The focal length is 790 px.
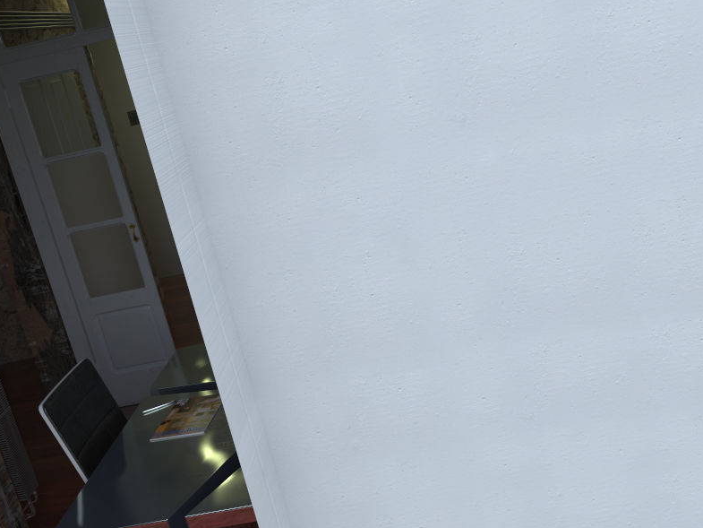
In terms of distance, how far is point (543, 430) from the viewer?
5.74 feet

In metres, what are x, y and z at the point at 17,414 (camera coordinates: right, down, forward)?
(-2.21, 0.99, 5.39)

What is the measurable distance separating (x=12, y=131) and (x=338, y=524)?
3591 millimetres

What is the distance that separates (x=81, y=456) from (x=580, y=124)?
7.55ft

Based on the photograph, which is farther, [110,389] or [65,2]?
[110,389]

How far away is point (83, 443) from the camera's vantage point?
308 centimetres

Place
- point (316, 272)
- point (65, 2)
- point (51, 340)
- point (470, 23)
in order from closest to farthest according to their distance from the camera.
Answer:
point (470, 23), point (316, 272), point (65, 2), point (51, 340)

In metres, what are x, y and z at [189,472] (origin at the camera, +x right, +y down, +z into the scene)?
(-0.55, 0.71, 2.76)

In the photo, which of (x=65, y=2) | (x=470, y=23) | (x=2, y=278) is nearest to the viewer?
(x=470, y=23)

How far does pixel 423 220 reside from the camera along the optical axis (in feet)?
5.31

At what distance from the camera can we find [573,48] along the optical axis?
149 centimetres

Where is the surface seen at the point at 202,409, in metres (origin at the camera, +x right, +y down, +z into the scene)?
(-0.59, 0.57, 3.20)

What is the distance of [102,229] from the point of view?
4.76 meters

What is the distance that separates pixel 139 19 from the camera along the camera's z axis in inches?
58.2

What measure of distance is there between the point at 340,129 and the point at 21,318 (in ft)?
13.1

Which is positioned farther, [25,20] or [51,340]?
[51,340]

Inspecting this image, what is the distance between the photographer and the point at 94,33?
437cm

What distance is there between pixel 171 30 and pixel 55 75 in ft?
10.8

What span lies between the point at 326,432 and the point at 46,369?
12.4 feet

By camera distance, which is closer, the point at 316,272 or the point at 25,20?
the point at 316,272

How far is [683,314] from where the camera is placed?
5.39 ft

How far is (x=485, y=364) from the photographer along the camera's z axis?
1.71 meters

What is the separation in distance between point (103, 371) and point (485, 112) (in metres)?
4.05
